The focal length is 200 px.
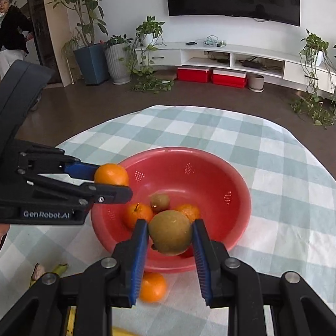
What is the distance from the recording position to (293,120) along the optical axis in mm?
1372

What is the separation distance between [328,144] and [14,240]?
1711mm

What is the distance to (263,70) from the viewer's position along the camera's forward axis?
1585mm

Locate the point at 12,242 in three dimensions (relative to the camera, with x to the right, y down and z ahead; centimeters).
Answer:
(-27.0, 12.8, 25.6)

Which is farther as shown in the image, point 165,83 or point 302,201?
point 165,83

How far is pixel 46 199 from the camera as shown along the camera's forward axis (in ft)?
0.387

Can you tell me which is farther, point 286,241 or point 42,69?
point 286,241

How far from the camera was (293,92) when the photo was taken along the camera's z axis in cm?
177.1

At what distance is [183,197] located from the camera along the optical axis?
0.309 meters

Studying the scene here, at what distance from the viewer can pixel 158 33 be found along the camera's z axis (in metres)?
1.789

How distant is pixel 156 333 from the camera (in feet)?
0.546

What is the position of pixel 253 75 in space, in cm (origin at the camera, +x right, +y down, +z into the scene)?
(84.4, -91.9, 172.9)

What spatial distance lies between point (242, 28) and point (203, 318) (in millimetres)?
2231

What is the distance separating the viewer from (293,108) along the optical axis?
1.495 meters

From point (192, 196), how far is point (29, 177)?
23.2cm

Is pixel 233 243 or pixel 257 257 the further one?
pixel 257 257

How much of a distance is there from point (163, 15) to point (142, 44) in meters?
0.418

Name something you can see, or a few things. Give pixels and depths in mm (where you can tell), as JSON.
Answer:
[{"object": "brown kiwi", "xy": [170, 232], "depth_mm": 113}, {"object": "orange", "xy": [152, 288], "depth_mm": 184}, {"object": "person", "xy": [6, 33]}]
